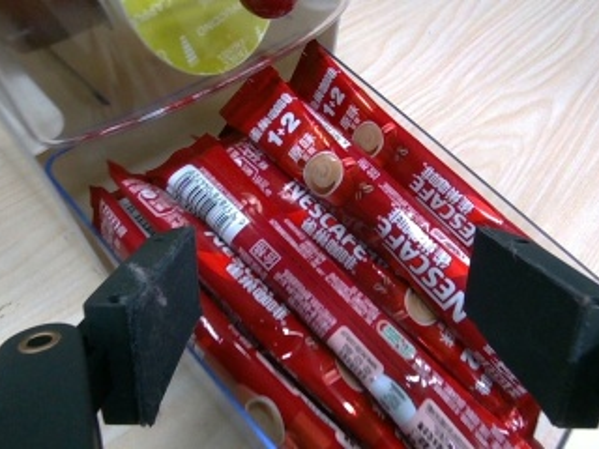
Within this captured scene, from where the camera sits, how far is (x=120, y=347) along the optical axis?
0.065 metres

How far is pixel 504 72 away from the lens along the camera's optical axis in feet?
1.072

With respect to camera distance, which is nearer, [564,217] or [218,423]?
[218,423]

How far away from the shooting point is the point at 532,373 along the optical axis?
77 mm

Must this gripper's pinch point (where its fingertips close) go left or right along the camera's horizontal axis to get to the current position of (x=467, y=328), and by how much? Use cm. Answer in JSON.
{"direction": "right", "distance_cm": 4.2}

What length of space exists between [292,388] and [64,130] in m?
0.093

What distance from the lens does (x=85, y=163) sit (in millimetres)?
123

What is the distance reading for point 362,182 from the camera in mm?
133

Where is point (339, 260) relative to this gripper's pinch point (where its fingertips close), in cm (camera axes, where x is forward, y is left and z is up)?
(2.7, -0.5, -0.5)

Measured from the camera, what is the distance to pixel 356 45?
1.078 ft

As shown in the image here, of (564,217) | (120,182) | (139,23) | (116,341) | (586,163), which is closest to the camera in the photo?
(116,341)

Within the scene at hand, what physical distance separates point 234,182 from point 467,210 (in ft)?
0.288

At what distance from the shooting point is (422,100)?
0.295 metres

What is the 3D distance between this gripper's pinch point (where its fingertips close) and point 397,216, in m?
0.029

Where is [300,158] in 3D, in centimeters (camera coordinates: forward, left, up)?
(14.3, 0.0, 2.3)

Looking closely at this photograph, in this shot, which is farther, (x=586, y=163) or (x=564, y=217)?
(x=586, y=163)

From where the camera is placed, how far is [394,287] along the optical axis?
5.39 inches

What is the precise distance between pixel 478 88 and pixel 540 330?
0.923 feet

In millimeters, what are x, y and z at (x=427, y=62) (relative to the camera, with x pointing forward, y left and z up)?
(324, -102, 129)

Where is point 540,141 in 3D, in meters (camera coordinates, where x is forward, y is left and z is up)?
(0.282, -0.167, 0.058)

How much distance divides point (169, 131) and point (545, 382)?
0.133 m

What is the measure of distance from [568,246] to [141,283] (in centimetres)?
24.2

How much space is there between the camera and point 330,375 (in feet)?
0.383

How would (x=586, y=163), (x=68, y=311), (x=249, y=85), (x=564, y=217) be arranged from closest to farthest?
(x=249, y=85) → (x=68, y=311) → (x=564, y=217) → (x=586, y=163)

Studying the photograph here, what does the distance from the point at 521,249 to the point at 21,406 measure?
3.46 inches

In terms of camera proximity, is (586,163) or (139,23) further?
(586,163)

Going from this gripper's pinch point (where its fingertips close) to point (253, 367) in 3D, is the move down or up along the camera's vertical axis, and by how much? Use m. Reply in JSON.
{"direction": "down", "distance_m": 0.032}
